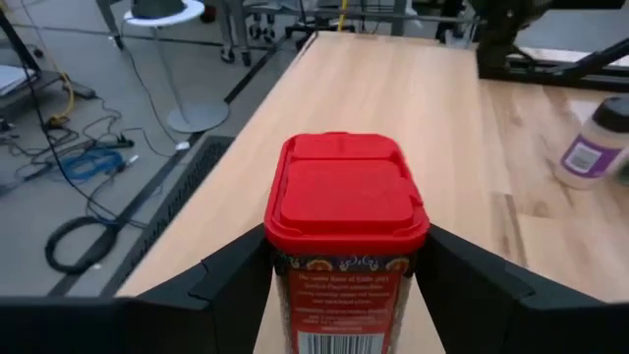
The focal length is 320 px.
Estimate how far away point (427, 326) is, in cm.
15.6
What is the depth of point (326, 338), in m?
0.097
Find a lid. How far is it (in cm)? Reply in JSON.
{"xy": [346, 206], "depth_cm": 8.3}
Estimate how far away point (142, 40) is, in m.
3.143
